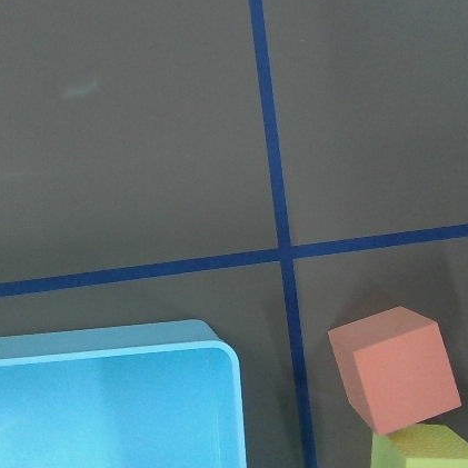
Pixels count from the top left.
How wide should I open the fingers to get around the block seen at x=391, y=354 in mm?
78 millimetres
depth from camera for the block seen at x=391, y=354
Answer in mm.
354 millimetres
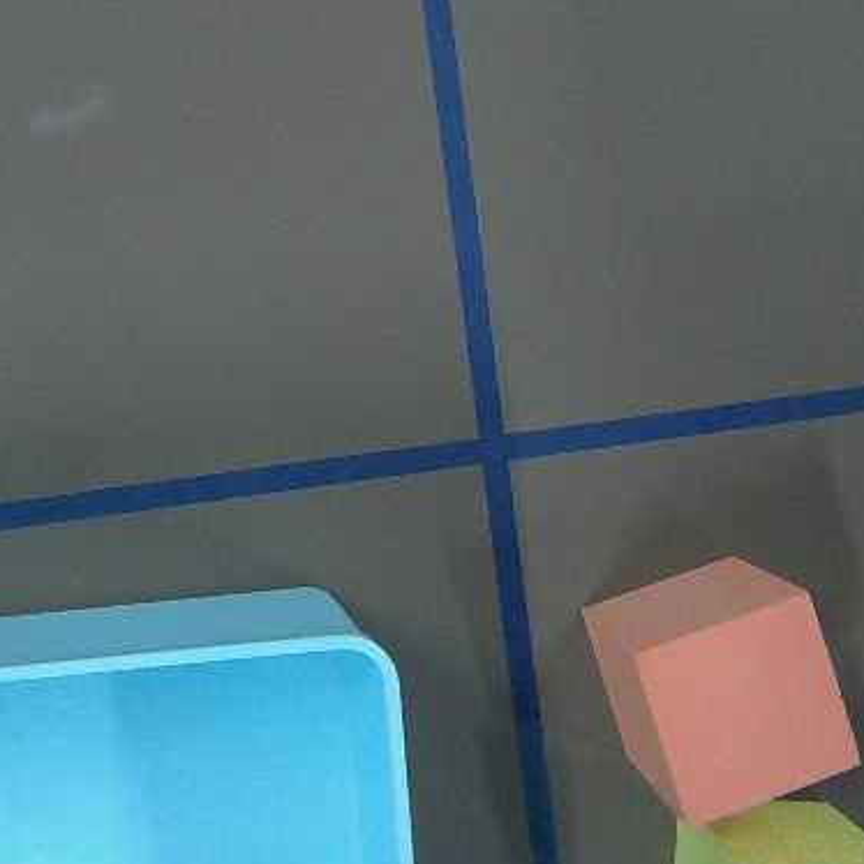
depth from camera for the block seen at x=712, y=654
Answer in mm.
355 millimetres
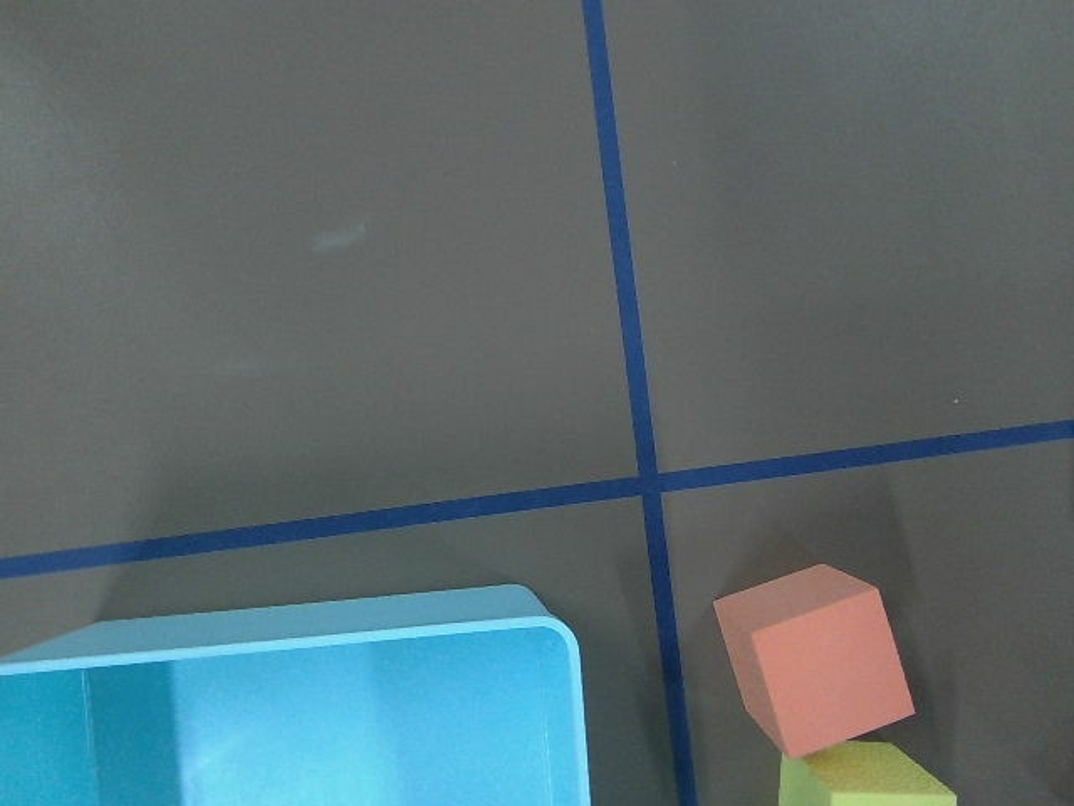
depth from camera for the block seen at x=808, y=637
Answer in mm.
355 millimetres
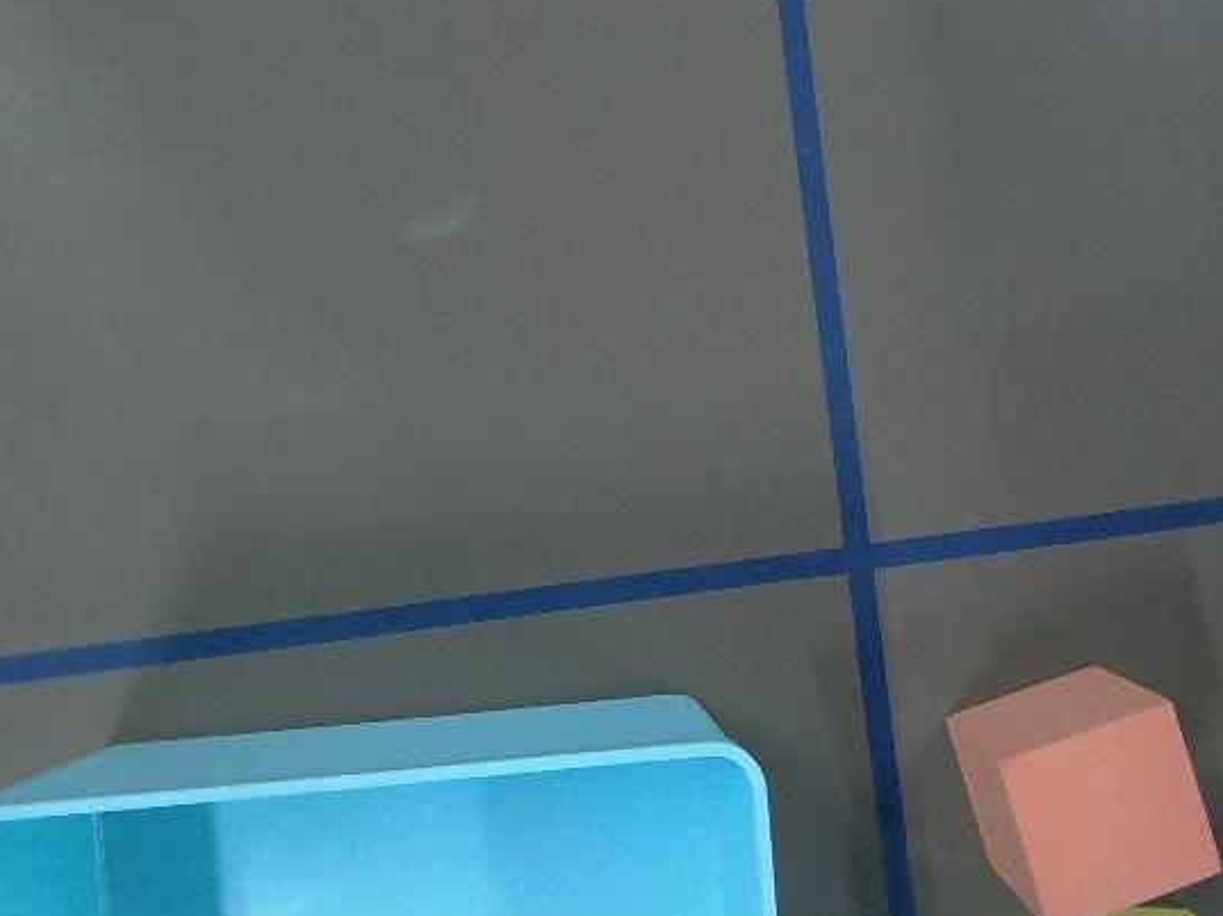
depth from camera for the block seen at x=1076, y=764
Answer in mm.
354 millimetres
